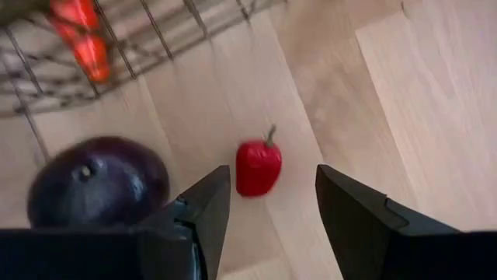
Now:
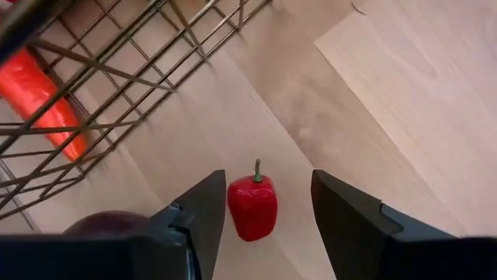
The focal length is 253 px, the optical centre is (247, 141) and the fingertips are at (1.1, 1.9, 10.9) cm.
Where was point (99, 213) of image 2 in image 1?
[107, 137]
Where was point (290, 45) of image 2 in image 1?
[332, 26]
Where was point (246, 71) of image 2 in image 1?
[282, 39]
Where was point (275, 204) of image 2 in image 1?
[278, 170]
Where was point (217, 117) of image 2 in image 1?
[242, 75]
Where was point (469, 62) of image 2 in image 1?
[485, 90]
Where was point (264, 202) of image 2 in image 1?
[270, 166]
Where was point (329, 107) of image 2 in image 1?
[350, 96]
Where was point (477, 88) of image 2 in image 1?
[482, 115]
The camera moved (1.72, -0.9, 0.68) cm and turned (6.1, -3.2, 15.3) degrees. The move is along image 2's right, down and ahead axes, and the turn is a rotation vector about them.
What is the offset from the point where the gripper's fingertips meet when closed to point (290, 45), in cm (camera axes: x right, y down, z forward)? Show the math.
In image 1: (332, 26)
Lens distortion: small
With the camera's turn undone = (332, 26) rotated by (-6.1, 3.2, -15.3) degrees = (314, 36)
Disparity in x = 314 - 290 = 24 px
Pixels from centre = 314 - 247 = 67 px
Depth = (focal length * move right - pixels from centre * move ahead) / disparity = (253 * 1.72 - 67 * 0.68) / 24 = (435.16 - 45.56) / 24 = 389.6 / 24 = 16.2 cm
Right of the camera = (x - centre x) * depth / focal length = (290 - 247) * 16.2 / 253 = 2.8 cm
Down from the camera = (y - centre y) * depth / focal length = (45 - 141) * 16.2 / 253 = -6.1 cm
From the fingertips = (right, down, depth) - fingertips = (2.8, -6.1, 16.2) - (1.1, 1.9, 10.9) = (1.7, -8.0, 5.3) cm
Between the fingers? no
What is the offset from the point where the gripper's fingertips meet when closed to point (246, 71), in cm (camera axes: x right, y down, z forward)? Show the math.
In image 1: (282, 39)
Lens distortion: small
With the camera's turn undone = (282, 39) rotated by (-6.1, 3.2, -15.3) degrees = (271, 61)
Disparity in x = 271 - 246 = 25 px
Pixels from centre = 271 - 247 = 24 px
Depth = (focal length * move right - pixels from centre * move ahead) / disparity = (253 * 1.72 - 24 * 0.68) / 25 = (435.16 - 16.32) / 25 = 418.84 / 25 = 16.8 cm
Right of the camera = (x - centre x) * depth / focal length = (246 - 247) * 16.8 / 253 = -0.1 cm
Down from the camera = (y - centre y) * depth / focal length = (71 - 141) * 16.8 / 253 = -4.6 cm
From the fingertips = (right, down, depth) - fingertips = (-0.1, -4.6, 16.8) - (1.1, 1.9, 10.9) = (-1.2, -6.5, 5.9) cm
Between the fingers? no
